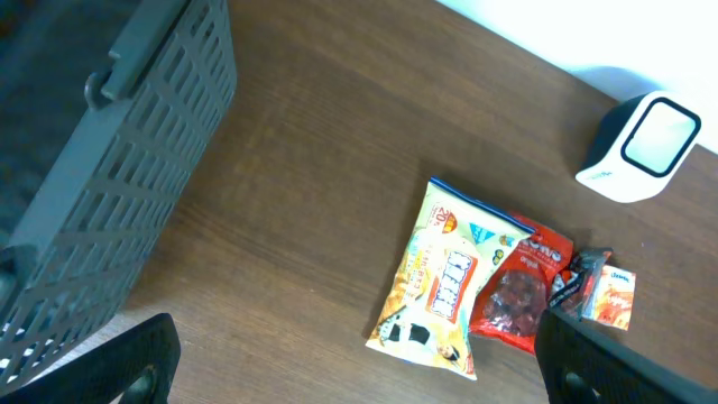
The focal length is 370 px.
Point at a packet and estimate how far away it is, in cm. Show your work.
Pixel: (609, 306)
Edge pixels: (604, 323), (620, 269)
Span in the image = √((620 − 604)² + (323 − 269)²) = 56 px
Real span ≈ 7.3 cm
Depth = focal length × real span ÷ span in the image = 370 × 7.3 ÷ 56 = 48.2 cm
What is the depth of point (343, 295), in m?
0.453
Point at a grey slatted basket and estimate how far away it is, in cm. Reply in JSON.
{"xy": [83, 230], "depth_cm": 23.4}
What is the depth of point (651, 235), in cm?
51.6
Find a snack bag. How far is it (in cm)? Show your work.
Pixel: (467, 235)
Edge pixels: (419, 363), (482, 203)
Span in the image = √((482 − 419)² + (363 − 203)²) = 172 px
Real span ≈ 20.4 cm
Depth = focal length × real span ÷ span in the image = 370 × 20.4 ÷ 172 = 43.9 cm
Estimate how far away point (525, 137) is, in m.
0.505
